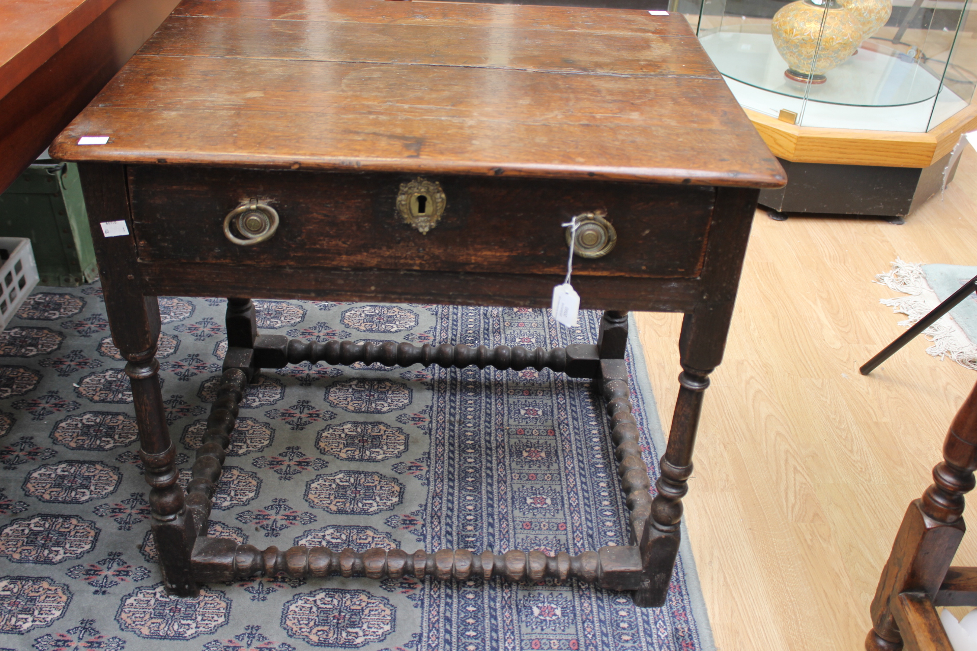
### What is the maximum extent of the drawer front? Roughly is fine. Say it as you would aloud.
Sixty-three centimetres.

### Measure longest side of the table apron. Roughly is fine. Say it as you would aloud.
Sixty-four centimetres.

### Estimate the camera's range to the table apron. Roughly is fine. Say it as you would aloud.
One hundred forty-three centimetres.

